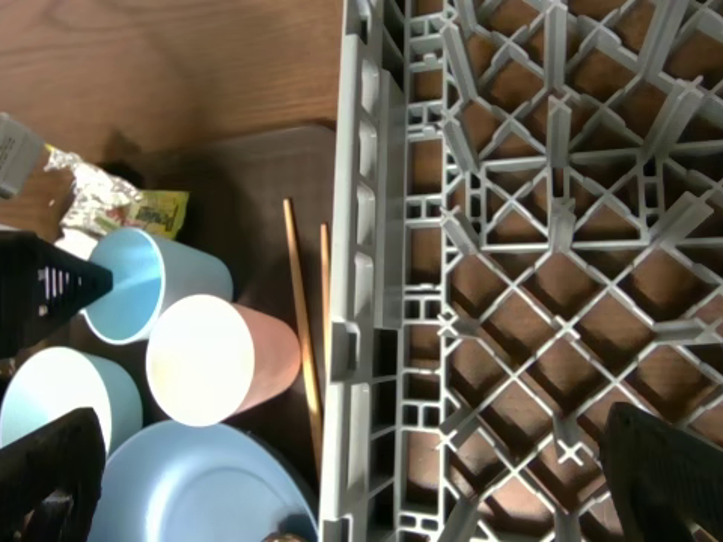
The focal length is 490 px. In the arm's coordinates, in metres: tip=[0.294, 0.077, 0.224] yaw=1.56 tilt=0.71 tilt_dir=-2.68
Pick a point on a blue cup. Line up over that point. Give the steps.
Blue cup: at (163, 270)
Where the gripper would land: (488, 389)
Gap right in the picture ≈ -0.188 m
Gap up in the picture ≈ 0.072 m
Picture right, in the arm's axes = (cos(yaw), sin(yaw)) = (cos(1.56), sin(1.56)) = (0.011, 1.000)
Picture up, in the arm's axes = (-sin(yaw), cos(yaw)) = (-1.000, 0.011)
Move = gap right × picture right + gap up × picture up = -0.188 × (0.011, 1.000) + 0.072 × (-1.000, 0.011) = (-0.074, -0.187) m
New position = tip + move = (0.294, 0.077) + (-0.074, -0.187) = (0.220, -0.110) m
Distance to move = √((-0.074)² + (-0.187)²) = 0.201 m
Lined up before moving (within 0.02 m)? 0.201 ≥ 0.02, so no
